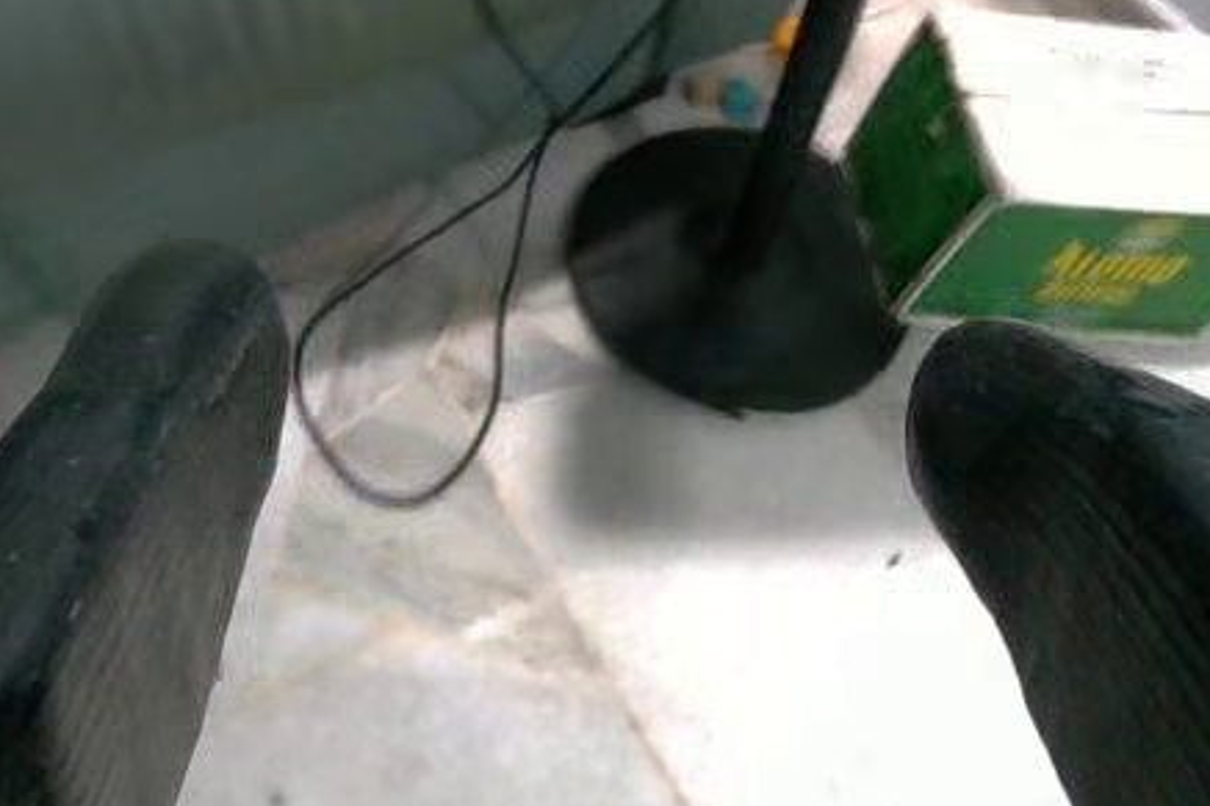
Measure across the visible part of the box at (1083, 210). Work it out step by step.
Actual span ≈ 24.3 cm
Edges: (1077, 329), (1094, 25)
Apparent span = √((1094 - 1077)² + (329 - 25)²) = 304 px
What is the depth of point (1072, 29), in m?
0.885
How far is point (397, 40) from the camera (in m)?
0.636
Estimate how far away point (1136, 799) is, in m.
0.072
